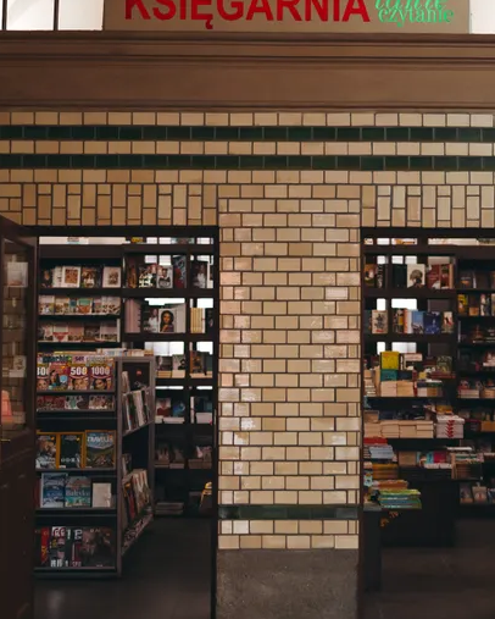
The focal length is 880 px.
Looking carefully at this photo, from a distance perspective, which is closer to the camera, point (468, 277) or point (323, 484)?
point (323, 484)

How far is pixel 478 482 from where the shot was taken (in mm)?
10533

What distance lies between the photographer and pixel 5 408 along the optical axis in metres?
5.40

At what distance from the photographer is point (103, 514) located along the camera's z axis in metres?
7.69

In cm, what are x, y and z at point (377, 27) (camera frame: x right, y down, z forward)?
(86, -185, 578)

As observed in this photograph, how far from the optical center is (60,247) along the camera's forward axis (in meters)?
10.6

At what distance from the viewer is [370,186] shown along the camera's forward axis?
5.81 meters

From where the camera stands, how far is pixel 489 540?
9.01 metres

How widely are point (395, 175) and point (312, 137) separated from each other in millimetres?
605

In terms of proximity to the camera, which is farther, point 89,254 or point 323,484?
point 89,254

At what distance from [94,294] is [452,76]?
605 cm

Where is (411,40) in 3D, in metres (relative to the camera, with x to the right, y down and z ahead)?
(1.07, -1.75, 5.71)

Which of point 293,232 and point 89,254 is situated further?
point 89,254

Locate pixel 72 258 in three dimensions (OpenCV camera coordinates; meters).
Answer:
(-2.14, -0.63, 10.81)

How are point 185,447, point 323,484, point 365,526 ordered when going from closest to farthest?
point 323,484 < point 365,526 < point 185,447

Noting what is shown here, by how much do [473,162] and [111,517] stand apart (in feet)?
14.2

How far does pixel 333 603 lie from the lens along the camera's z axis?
5618 mm

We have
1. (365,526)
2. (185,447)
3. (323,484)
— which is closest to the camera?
(323,484)

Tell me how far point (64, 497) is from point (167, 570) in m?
1.12

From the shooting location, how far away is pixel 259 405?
5732 millimetres

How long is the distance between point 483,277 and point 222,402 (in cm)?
629

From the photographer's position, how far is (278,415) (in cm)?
572

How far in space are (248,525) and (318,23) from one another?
3.32 metres
